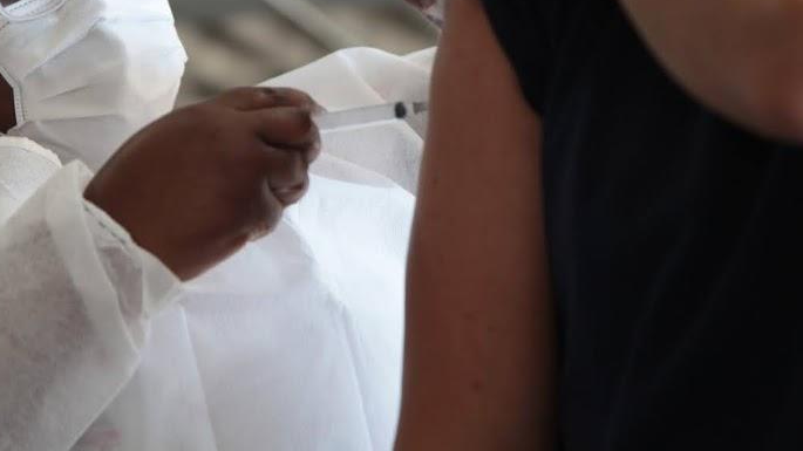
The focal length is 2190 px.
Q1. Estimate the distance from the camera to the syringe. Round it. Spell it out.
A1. One hundred eighteen centimetres

